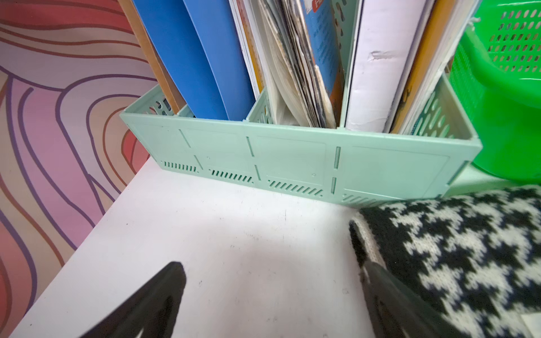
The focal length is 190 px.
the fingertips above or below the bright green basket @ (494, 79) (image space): Below.
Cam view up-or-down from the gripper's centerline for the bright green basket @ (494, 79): Up.
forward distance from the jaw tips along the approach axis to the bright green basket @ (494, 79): 10 cm.
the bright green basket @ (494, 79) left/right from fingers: Right by 17 cm.
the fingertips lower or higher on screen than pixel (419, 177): Lower.
